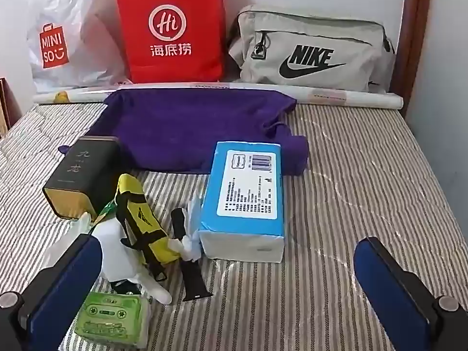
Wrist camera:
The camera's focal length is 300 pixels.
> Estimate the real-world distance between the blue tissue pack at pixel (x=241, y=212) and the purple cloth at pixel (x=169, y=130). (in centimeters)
Somewhere around 27.8 cm.
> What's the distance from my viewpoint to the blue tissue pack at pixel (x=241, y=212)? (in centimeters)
I'd say 31.5 cm.
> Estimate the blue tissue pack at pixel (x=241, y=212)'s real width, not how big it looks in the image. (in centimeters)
It measures about 8.9 cm.
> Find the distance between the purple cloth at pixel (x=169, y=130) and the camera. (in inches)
It's 21.3 in away.
